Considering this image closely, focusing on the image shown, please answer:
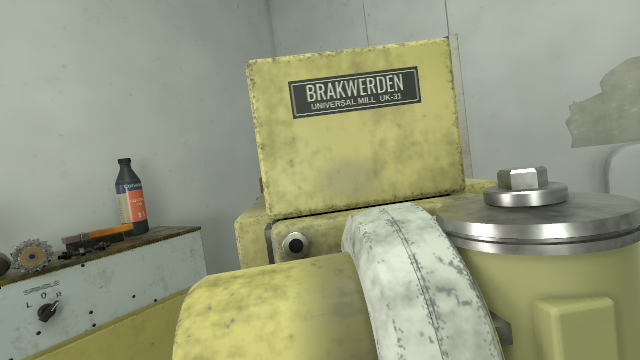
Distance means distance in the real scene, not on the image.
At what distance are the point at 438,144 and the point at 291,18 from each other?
5.818 ft

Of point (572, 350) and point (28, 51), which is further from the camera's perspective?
point (28, 51)

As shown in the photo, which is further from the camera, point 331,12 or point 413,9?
point 331,12

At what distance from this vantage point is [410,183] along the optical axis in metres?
0.416

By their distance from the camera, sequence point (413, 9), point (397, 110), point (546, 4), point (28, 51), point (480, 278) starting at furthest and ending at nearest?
point (413, 9)
point (546, 4)
point (28, 51)
point (397, 110)
point (480, 278)

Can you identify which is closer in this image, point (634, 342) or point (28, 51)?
point (634, 342)

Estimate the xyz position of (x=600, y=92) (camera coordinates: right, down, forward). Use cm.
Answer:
(99.8, -31.1, 118.4)

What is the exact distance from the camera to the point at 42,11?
110.4 cm

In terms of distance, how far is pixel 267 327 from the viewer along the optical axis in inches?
9.25

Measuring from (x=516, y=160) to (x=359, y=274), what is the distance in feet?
4.447

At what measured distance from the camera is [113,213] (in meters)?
1.230

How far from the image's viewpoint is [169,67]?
1.455 m

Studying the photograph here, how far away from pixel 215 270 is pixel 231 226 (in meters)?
0.221

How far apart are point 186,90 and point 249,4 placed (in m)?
0.717

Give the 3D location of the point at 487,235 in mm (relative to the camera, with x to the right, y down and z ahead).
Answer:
(105, 35, 209)

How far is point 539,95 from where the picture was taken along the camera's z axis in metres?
1.288

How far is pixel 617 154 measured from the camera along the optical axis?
3.555ft

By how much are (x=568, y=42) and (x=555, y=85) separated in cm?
15.3

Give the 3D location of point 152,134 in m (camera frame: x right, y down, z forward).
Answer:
(-0.690, -0.187, 1.371)

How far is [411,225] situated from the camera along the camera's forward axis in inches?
9.87

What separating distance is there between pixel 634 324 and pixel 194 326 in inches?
11.01

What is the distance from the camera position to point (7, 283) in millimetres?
759

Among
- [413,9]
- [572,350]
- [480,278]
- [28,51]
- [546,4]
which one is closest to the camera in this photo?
[572,350]
